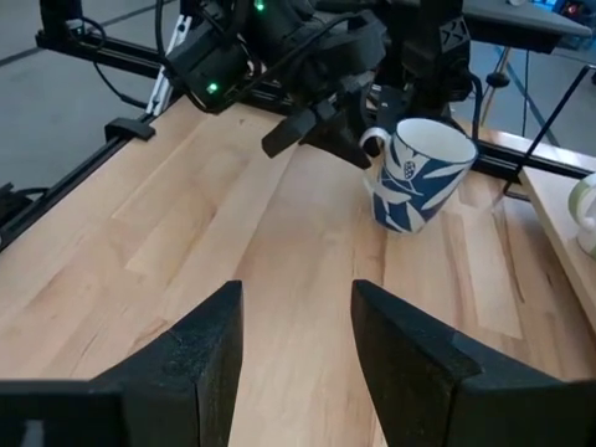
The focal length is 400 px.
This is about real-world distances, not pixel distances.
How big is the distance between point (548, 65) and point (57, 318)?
5.118 meters

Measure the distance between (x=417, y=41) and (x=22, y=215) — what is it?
518 mm

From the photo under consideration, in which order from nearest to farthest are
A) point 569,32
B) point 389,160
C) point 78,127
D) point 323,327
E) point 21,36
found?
point 323,327 < point 389,160 < point 569,32 < point 78,127 < point 21,36

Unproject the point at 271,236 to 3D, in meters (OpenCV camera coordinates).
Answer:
(-0.029, 0.014, 0.422)

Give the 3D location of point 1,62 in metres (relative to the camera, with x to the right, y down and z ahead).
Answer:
(-1.732, -0.943, 2.198)

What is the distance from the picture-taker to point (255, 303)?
1.152 feet

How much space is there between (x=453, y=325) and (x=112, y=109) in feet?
7.089

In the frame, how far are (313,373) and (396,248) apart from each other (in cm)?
18.9

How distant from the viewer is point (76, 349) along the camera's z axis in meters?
0.280

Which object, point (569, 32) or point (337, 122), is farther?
point (569, 32)

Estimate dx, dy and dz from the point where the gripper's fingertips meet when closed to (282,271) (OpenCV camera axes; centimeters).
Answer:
(-1.7, 2.7, 27.9)

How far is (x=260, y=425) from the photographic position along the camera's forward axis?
0.274m

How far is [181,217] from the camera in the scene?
0.411 meters

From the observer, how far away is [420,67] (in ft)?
1.851

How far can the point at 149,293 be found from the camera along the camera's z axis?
13.09 inches

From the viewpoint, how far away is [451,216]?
0.525 meters

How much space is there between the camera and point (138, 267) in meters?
0.350

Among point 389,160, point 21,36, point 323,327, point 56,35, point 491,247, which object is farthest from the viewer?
point 21,36

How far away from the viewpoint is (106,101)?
83.90 inches

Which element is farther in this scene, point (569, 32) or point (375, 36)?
point (569, 32)

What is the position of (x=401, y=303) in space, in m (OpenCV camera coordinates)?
(0.023, 0.018, 0.091)

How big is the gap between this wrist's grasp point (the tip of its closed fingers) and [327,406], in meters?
0.220

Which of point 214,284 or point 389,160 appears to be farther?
point 389,160

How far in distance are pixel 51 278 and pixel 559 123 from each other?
3796mm

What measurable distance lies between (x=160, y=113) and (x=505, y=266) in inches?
19.13

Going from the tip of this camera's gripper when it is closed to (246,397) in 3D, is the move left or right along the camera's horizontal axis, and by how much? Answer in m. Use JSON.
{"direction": "left", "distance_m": 0.039}

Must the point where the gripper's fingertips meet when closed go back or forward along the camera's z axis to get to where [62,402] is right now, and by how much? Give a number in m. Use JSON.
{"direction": "back", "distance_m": 0.077}
